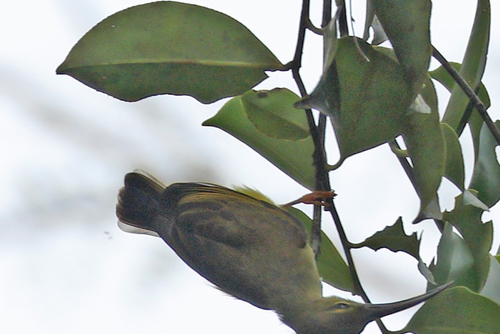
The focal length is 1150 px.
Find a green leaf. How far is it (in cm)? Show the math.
Pixel: (169, 53)
Edges: (67, 56), (283, 66)
Span in pixels = √((283 − 67)² + (66 − 56)²) = 216 px
Physical span ≈ 7.2 cm
Distance = focal length × physical span ÷ span in pixels = 1150 × 7.2 ÷ 216 = 38.3 cm
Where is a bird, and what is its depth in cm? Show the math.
Pixel: (249, 251)
Edges: (125, 180), (370, 321)
Span in pixels = √((370 − 125)² + (321 − 180)²) = 283 px
Physical span ≈ 13.0 cm
Distance = focal length × physical span ÷ span in pixels = 1150 × 13.0 ÷ 283 = 52.8 cm
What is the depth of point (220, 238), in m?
0.52
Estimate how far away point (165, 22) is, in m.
0.38
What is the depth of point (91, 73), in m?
0.38
